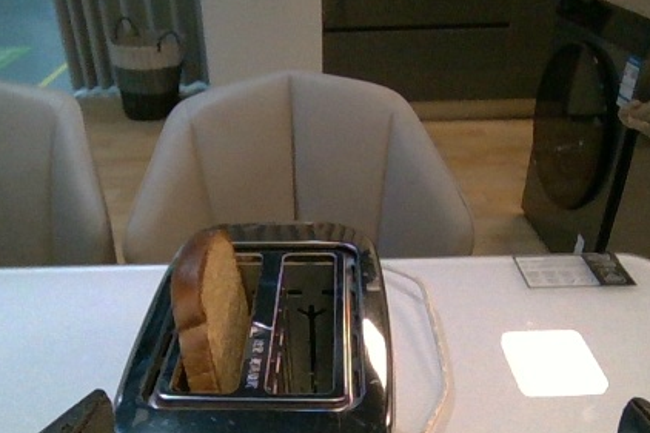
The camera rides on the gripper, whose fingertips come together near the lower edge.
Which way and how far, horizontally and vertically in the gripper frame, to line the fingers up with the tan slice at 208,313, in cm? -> left 6.9 cm and down 12.4 cm
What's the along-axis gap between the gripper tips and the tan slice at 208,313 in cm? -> 22.0 cm
